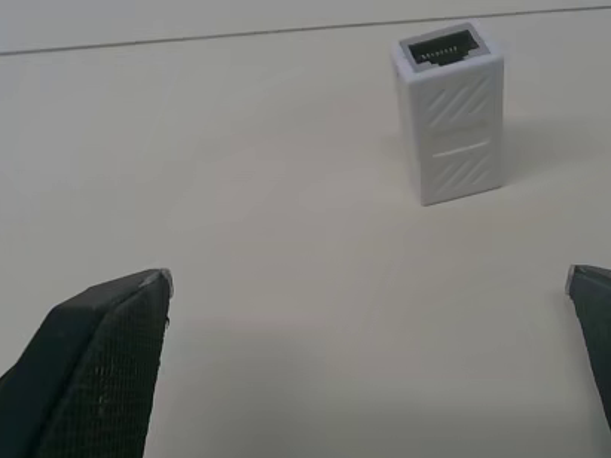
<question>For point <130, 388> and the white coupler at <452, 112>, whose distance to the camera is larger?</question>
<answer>The white coupler at <452, 112></answer>
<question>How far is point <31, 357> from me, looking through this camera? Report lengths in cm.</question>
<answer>~6.7 centimetres</answer>
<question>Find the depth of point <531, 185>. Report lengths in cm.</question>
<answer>~14.5 centimetres</answer>
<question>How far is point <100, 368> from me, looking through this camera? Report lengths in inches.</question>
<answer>~2.8 inches</answer>
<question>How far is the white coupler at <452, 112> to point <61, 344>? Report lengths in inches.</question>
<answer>~3.8 inches</answer>
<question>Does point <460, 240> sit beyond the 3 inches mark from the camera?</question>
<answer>Yes</answer>
